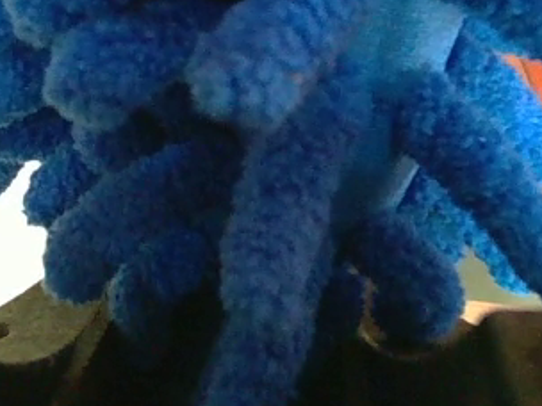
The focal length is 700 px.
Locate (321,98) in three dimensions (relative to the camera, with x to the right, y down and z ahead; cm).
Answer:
(0.5, -1.0, 6.8)

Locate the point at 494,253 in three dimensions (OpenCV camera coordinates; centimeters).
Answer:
(2.6, 0.6, 8.5)

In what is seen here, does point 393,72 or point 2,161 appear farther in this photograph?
point 2,161

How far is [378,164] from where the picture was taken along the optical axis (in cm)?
7.7

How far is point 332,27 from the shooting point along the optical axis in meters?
0.06

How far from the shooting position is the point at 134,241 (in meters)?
0.08

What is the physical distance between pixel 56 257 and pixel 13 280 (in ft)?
1.14

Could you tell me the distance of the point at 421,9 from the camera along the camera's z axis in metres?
0.07

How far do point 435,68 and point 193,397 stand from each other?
0.05 meters

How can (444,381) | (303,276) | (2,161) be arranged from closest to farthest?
1. (444,381)
2. (303,276)
3. (2,161)

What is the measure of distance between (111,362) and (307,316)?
21 mm

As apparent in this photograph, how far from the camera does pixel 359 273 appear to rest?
8.1 centimetres

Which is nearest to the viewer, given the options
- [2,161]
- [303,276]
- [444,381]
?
[444,381]

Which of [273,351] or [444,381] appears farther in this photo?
[273,351]

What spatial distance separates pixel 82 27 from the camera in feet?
0.21

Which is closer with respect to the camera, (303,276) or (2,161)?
(303,276)

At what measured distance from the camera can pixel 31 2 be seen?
0.210 feet

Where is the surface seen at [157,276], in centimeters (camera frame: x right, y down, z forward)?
(-1.3, 0.8, 7.8)

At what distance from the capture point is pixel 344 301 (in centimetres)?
8.3

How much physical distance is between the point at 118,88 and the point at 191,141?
13 millimetres

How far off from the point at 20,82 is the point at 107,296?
2.8 centimetres

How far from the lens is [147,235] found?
7.8cm

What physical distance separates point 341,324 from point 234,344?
14 millimetres
